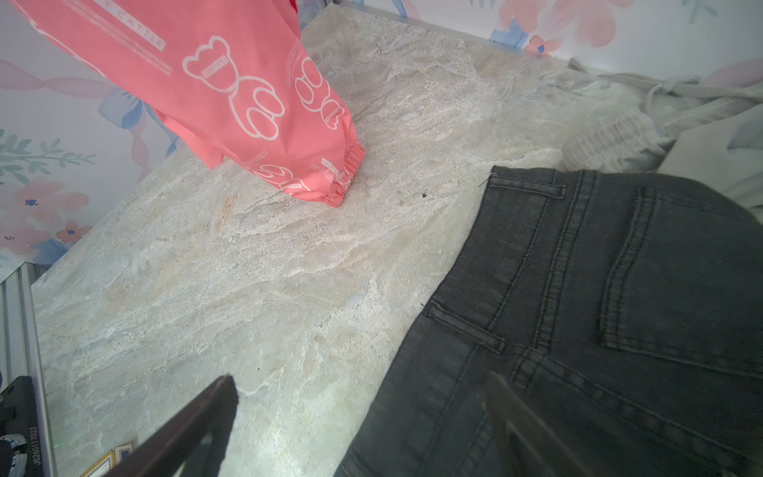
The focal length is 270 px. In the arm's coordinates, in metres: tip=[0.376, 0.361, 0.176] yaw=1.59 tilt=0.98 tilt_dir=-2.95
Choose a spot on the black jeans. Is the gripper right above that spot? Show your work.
Black jeans: at (597, 295)
Spot straight below the gripper: (402, 389)
Offset right in the image: about 0.151 m
Offset up in the image: about 0.057 m
Image right, in the arm's axes = (cos(yaw), sin(yaw)) = (cos(1.59), sin(1.59)) = (-0.019, 1.000)
Image up, in the arm's axes = (-sin(yaw), cos(yaw)) = (-1.000, -0.019)
Move = offset right * image right + offset up * image up = 0.151 * (-0.019, 1.000) + 0.057 * (-1.000, -0.019) = (-0.060, 0.150) m
Goal = tip + move = (0.376, 0.361) + (-0.060, 0.150) = (0.316, 0.511) m
Length of the move = sqrt((-0.060)^2 + 0.150^2) = 0.162 m
Lined up (within 0.02 m)? 0.162 >= 0.02, so no
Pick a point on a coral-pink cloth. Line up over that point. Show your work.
Coral-pink cloth: at (215, 62)
Spot straight below the gripper: (402, 389)
Offset right in the image: about -0.094 m
Offset up in the image: about 0.187 m
Image right, in the arm's axes = (cos(yaw), sin(yaw)) = (cos(1.59), sin(1.59)) = (-0.019, 1.000)
Image up, in the arm's axes = (-sin(yaw), cos(yaw)) = (-1.000, -0.019)
Move = offset right * image right + offset up * image up = -0.094 * (-0.019, 1.000) + 0.187 * (-1.000, -0.019) = (-0.185, -0.098) m
Goal = tip + move = (0.376, 0.361) + (-0.185, -0.098) = (0.191, 0.263) m
Length of the move = sqrt((-0.185)^2 + (-0.098)^2) = 0.209 m
Lined up to begin with (within 0.02 m)? 0.209 >= 0.02, so no
